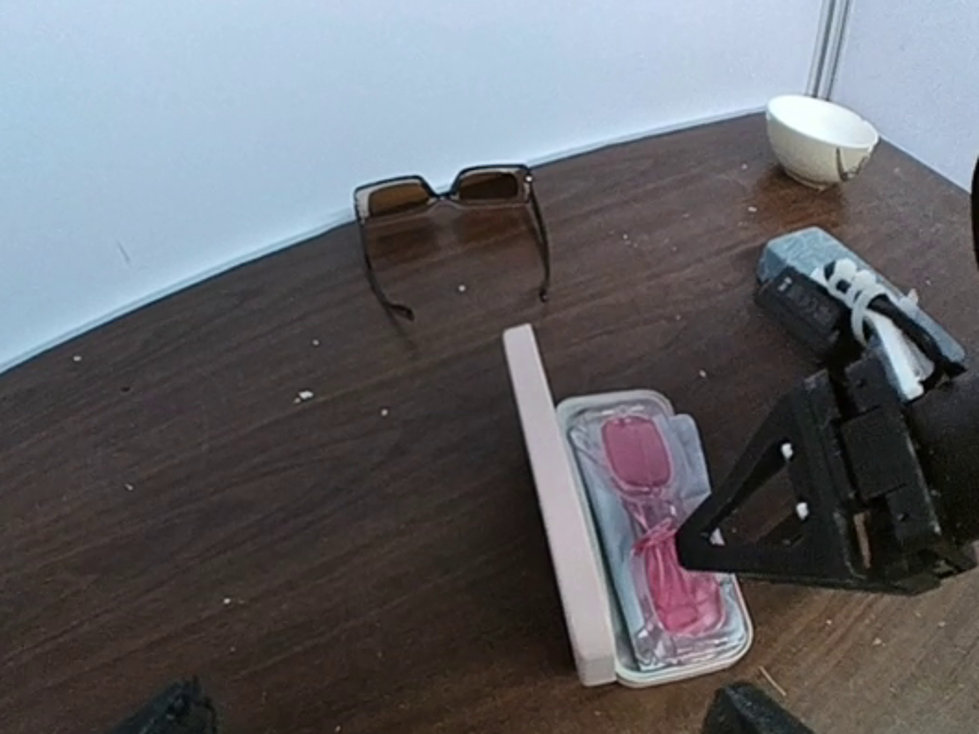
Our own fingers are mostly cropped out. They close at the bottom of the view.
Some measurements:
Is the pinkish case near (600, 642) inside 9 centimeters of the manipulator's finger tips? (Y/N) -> N
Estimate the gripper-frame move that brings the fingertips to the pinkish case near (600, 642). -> right by 4.8 centimeters; down by 6.9 centimeters; forward by 8.4 centimeters
